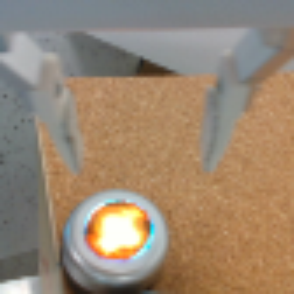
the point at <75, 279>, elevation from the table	19mm
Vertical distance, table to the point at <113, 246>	41mm
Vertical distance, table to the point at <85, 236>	40mm
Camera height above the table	244mm
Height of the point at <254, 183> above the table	0mm
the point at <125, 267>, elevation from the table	38mm
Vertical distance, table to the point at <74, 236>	38mm
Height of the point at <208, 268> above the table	0mm
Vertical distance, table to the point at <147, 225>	42mm
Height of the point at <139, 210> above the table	42mm
